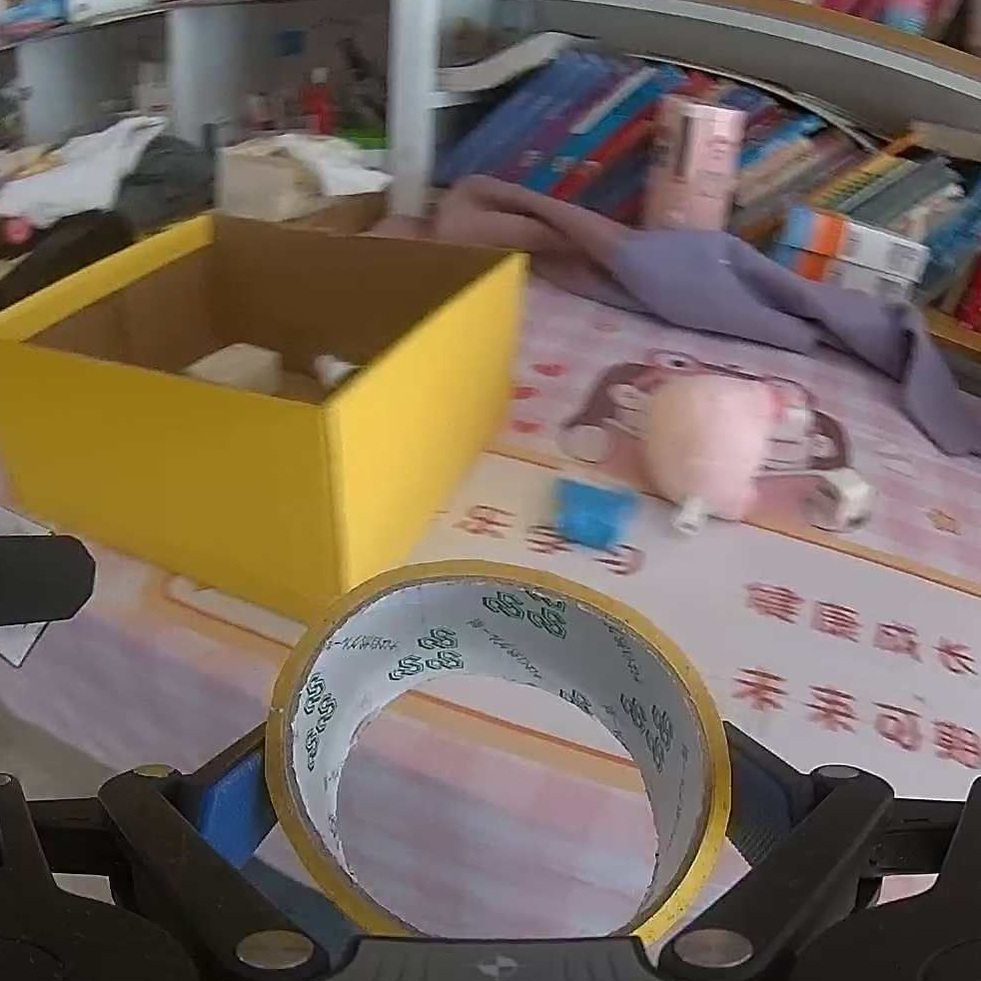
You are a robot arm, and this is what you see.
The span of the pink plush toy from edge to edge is 69 millimeters.
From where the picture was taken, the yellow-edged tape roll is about 149 millimeters away.
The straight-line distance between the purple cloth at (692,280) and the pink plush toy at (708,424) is 293 millimeters.
